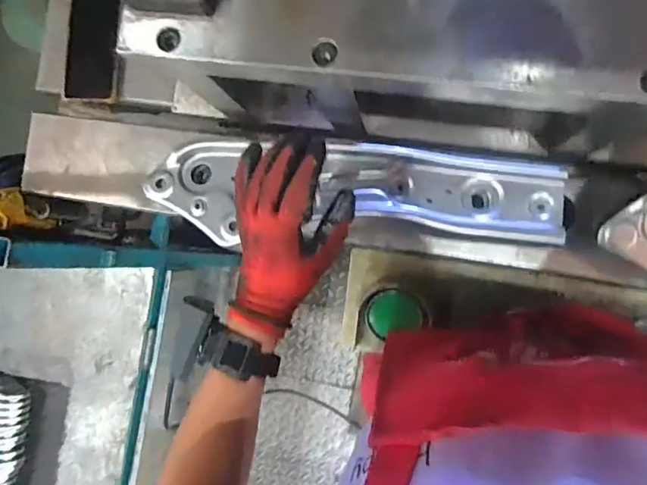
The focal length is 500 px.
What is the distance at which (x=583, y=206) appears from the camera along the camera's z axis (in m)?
0.567

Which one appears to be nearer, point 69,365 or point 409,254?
point 409,254

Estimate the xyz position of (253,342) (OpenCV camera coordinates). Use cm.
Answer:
(-6.1, 8.7, 43.3)

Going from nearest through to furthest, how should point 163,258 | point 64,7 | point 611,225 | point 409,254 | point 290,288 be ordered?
point 290,288 < point 611,225 < point 409,254 < point 64,7 < point 163,258

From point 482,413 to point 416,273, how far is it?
0.344 metres

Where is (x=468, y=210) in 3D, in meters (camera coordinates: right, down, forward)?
(0.150, -0.033, 0.514)

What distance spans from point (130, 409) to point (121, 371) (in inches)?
3.11

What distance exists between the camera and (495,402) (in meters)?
0.258

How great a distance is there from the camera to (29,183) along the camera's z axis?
2.242ft

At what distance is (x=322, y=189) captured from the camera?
0.531 metres

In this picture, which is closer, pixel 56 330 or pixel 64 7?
pixel 64 7

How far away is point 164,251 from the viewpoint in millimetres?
1005

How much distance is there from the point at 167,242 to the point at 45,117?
0.422m

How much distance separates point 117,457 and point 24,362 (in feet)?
0.909

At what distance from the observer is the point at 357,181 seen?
53.2cm

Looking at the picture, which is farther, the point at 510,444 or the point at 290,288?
the point at 290,288

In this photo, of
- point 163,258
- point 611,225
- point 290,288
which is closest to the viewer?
point 290,288

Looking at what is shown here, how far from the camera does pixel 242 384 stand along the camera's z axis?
1.408ft

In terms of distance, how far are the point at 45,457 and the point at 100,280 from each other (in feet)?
1.267

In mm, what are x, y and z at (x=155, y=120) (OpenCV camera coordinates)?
(-238, -173, 705)

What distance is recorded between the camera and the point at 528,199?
502 mm

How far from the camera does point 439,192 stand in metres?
0.517

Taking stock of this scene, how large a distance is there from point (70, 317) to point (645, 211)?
1.030 m
